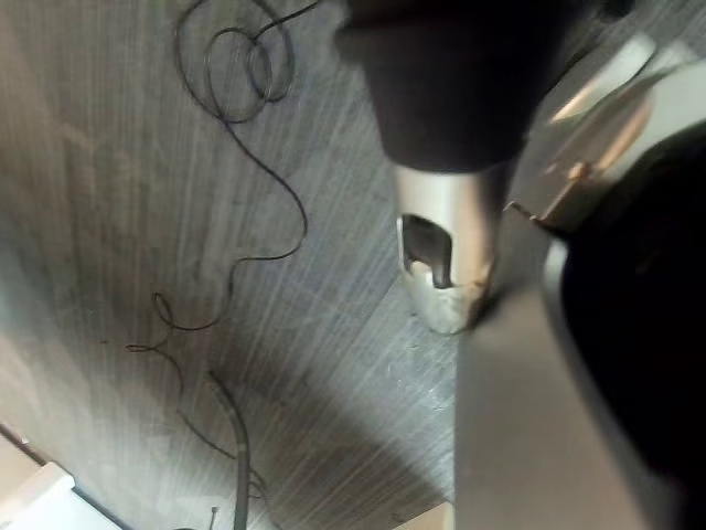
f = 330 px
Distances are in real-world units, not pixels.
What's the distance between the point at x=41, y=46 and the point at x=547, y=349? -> 97.9cm
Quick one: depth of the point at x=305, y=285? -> 71.2cm
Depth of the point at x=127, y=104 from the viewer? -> 64.4cm
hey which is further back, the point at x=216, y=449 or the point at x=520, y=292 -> The point at x=216, y=449
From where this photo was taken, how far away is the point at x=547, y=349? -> 7.1cm
